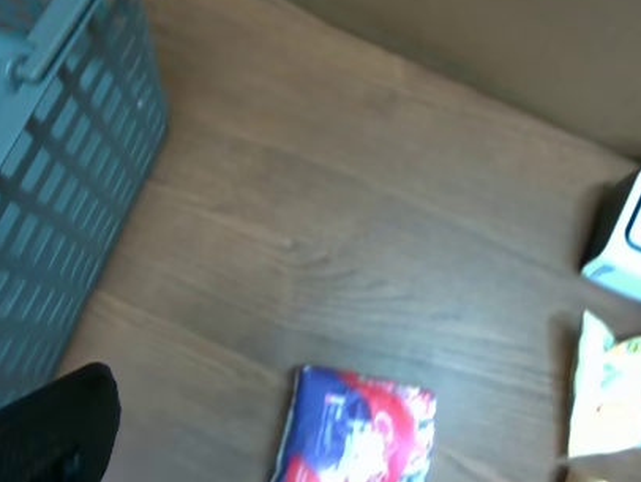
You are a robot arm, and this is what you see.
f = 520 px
Alignment to the grey basket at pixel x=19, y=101, two components please: lateral and vertical. Tell me briefly.
=> Approximately 0.179 m left and 0.009 m up.
The packet at pixel x=360, y=429 — how much sideways and how much up or down to line up? Answer in a sentence.
=> Slide 0.014 m left and 0.274 m down.
What advance is still needed to bring the fingertips level with the grey basket? Tell me briefly.
=> Close to 0.182 m.
How far does the TCP still need to travel forward to reach the level of the packet at pixel x=360, y=429? Answer in a sentence.
=> That'd be 0.229 m.
